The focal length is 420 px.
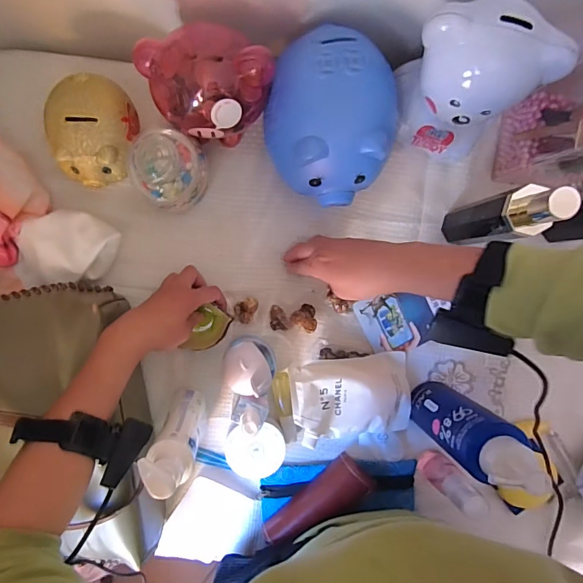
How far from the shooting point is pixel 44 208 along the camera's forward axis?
1.582ft

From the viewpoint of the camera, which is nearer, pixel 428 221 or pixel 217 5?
pixel 217 5

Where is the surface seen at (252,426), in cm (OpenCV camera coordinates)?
(-4.2, 14.2, 42.1)

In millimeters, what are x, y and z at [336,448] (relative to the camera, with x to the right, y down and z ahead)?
(60, 215, 554)

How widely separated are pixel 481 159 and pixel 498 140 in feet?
0.097

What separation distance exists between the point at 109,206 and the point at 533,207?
1.504ft

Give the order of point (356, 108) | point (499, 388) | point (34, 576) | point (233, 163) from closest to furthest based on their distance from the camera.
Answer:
point (34, 576), point (356, 108), point (233, 163), point (499, 388)

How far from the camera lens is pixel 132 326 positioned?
1.331ft

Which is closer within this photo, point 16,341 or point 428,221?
point 16,341

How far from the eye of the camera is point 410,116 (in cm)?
49.9

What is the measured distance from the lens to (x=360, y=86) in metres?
0.422

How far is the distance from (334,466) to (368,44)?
0.474m

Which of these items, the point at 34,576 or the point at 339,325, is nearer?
the point at 34,576

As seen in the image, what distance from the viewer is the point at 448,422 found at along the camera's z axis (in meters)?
0.461

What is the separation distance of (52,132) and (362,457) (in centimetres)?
54.0

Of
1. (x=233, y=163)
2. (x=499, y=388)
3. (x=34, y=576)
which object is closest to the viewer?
(x=34, y=576)

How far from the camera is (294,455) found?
21.43 inches

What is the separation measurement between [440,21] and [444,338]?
0.919ft

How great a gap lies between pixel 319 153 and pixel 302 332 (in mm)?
220

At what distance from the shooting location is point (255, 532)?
1.788 ft

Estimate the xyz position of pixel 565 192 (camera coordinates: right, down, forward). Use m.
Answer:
(0.231, -0.081, 0.394)

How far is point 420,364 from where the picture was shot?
56.7cm

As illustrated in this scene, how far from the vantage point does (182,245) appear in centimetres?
53.6
